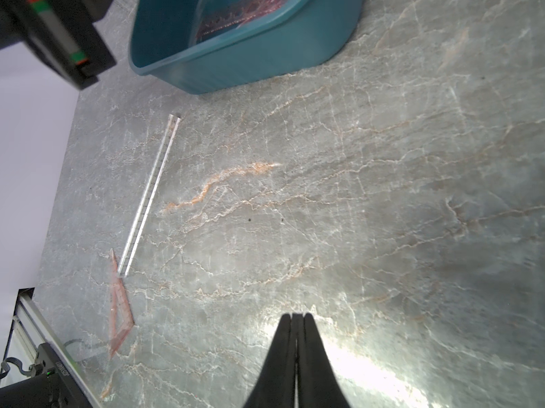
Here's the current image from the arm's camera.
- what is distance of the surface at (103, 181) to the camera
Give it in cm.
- Close to 40.9 centimeters.
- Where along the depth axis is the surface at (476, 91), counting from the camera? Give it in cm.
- The camera is 12.6 centimeters from the surface at (476, 91).
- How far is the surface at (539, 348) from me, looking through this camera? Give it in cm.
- Around 10.0 centimeters.
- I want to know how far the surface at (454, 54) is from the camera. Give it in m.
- I'd estimate 0.135 meters.
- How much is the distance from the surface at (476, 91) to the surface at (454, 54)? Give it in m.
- 0.028 meters or so.
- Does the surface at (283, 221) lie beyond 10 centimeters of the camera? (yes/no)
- Yes
